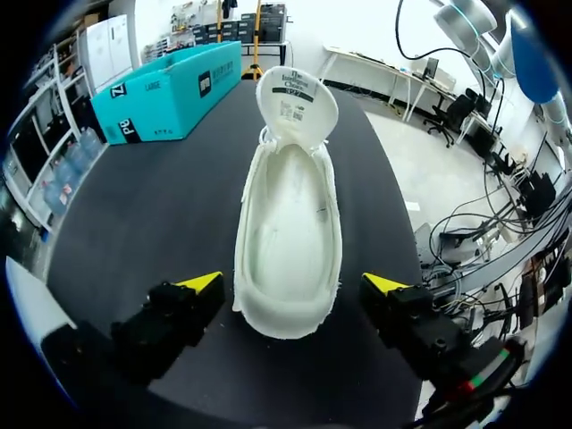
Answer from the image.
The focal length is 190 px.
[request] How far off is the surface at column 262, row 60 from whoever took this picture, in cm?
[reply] Around 227.1 cm
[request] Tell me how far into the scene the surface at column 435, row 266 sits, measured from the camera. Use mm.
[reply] Around 706 mm
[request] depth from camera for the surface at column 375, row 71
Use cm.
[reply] Around 230.4 cm
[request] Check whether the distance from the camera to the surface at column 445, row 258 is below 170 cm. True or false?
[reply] True
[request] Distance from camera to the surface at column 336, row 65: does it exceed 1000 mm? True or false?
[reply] True
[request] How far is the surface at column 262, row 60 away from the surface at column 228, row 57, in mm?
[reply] Around 2726 mm
